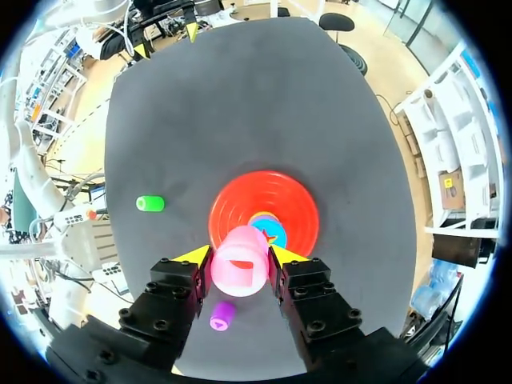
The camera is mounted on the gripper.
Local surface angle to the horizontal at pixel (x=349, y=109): 0°
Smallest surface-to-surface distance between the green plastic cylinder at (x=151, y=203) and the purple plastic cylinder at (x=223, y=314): 19.5 cm
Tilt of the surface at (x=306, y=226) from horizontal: 2°
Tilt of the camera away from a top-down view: 6°
